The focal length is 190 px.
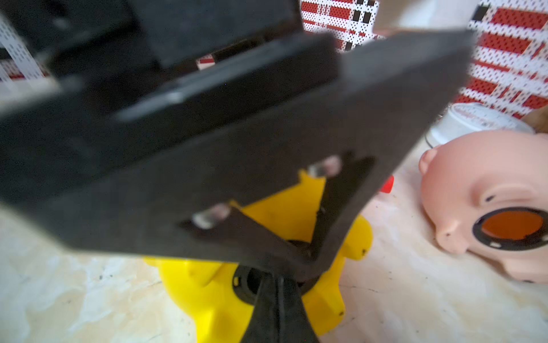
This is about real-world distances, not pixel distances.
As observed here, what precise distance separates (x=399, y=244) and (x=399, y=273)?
0.028 m

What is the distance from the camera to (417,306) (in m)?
0.146

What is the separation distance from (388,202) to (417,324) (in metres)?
0.110

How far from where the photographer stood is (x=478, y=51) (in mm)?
372

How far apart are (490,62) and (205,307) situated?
0.579 m

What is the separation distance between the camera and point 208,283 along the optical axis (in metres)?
0.088

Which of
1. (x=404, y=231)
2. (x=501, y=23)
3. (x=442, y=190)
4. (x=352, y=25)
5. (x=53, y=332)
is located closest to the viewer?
(x=53, y=332)

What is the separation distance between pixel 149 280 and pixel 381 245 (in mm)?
195

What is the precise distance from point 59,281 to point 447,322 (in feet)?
0.914

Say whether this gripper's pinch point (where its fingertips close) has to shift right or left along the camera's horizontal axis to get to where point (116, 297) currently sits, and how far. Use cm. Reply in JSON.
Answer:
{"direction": "left", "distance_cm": 10.9}

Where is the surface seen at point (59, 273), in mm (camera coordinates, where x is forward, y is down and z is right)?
(136, 69, -154)

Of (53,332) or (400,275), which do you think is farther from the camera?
(400,275)

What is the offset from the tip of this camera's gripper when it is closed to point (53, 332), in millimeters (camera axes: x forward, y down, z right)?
(19, 40, -133)

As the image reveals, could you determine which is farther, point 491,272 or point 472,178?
point 491,272

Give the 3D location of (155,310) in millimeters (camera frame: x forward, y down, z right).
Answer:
(127, 88, -79)

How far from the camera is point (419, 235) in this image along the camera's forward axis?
19.2 centimetres

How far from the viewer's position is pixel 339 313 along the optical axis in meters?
0.105

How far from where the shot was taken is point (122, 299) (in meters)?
0.129

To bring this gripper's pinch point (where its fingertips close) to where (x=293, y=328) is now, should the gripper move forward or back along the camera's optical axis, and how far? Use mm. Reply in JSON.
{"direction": "back", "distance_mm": 35}

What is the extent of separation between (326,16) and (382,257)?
0.644m

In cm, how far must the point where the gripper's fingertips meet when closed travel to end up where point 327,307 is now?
3.3

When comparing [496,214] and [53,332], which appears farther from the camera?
[496,214]

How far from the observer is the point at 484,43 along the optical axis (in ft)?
1.189

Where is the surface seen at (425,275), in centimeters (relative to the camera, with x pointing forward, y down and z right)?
(16.3, 8.6, 12.8)

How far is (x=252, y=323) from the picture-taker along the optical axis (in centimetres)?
6.2

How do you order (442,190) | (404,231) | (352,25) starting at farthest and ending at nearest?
(352,25) > (404,231) > (442,190)

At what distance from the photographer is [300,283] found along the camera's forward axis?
0.319ft
